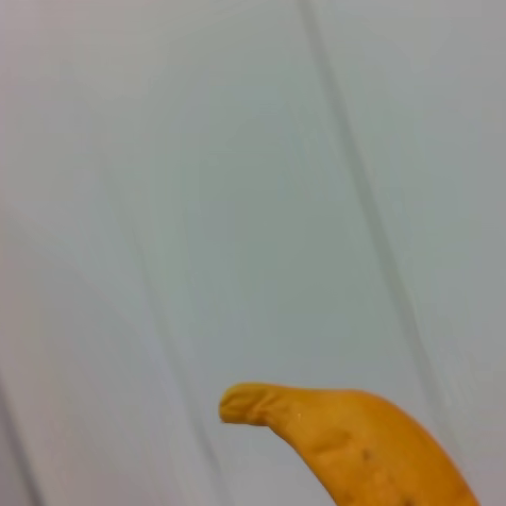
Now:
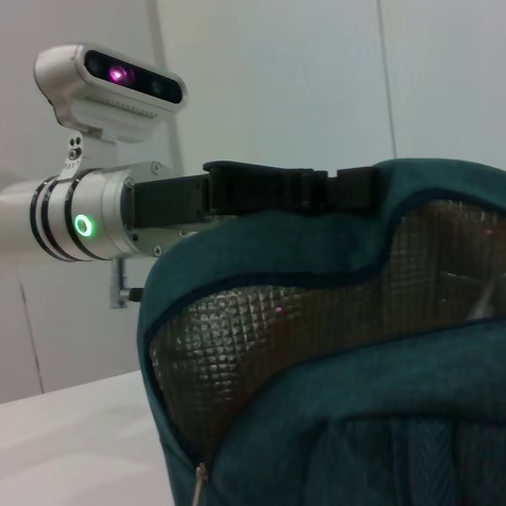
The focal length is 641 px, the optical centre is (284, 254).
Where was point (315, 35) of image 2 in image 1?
[72, 254]
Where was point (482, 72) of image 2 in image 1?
[211, 300]
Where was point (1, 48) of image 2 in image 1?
out of view
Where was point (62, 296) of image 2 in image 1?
out of view
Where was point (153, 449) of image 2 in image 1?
out of view
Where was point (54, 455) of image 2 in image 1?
out of view
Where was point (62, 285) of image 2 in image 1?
out of view
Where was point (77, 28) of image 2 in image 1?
out of view
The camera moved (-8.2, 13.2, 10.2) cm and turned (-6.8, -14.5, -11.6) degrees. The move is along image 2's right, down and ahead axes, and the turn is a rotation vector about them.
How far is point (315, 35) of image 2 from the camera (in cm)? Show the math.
Match in image 1: (72, 254)
Lens distortion: small
Without the rotation = (72, 254) rotated by (6.8, 14.5, 11.6) degrees = (251, 154)
Shift in y = 154 - 35 = 119 px
Pixels from centre = 154 - 254 = -100 px
Depth = (focal length × move down - pixels from centre × move ahead) / shift = (641 × 13.2 - (-100) × 10.2) / 119 = (8461.2 - (-1020)) / 119 = 9481.2 / 119 = 79.7 cm
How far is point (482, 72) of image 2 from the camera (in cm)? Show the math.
Match in image 1: (211, 300)
Lens distortion: small
Without the rotation = (211, 300) rotated by (6.8, 14.5, 11.6) degrees = (373, 225)
Shift in y = 225 - 72 = 153 px
Pixels from centre = 225 - 254 = -29 px
Depth = (focal length × move down - pixels from centre × move ahead) / shift = (641 × 13.2 - (-29) × 10.2) / 153 = (8461.2 - (-295.8)) / 153 = 8757 / 153 = 57.2 cm
